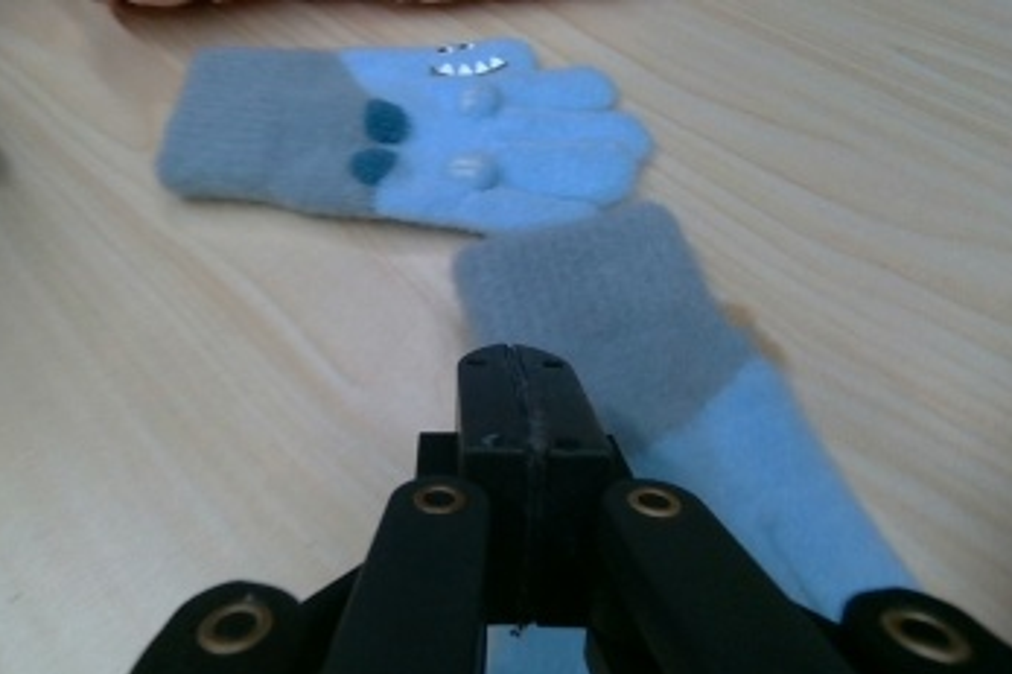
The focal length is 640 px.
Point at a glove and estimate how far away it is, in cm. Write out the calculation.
Position in the image: (453, 138)
Edges: (167, 137), (648, 137)
Span in pixels = 648 - 167 = 481 px
Real span ~ 13.6 cm
Distance from the camera = focal length * real span / span in pixels = 640 * 13.6 / 481 = 18.1 cm
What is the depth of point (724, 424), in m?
0.121
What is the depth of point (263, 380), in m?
0.155
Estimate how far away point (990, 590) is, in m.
0.120
